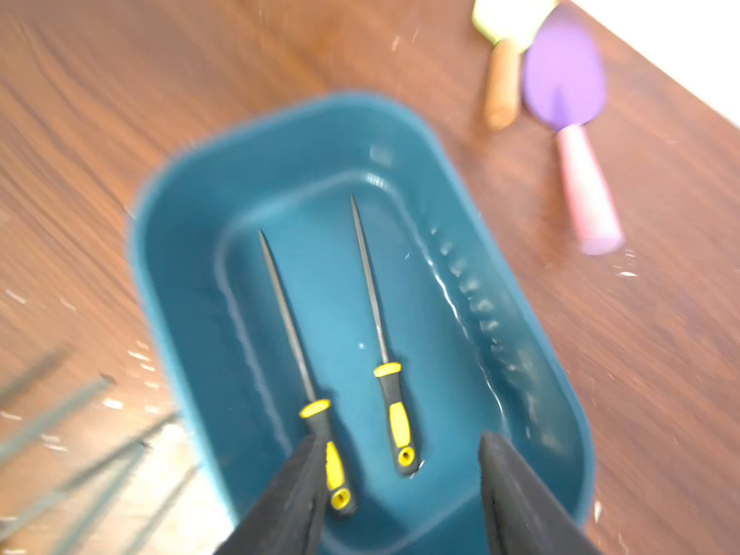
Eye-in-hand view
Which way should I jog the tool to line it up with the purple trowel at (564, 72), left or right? right
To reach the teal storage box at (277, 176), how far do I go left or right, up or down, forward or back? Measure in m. 0.075 metres to the left, 0.044 metres up, 0.151 metres forward
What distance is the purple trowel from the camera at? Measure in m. 0.306 metres
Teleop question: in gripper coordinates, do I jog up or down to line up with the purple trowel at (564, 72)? up
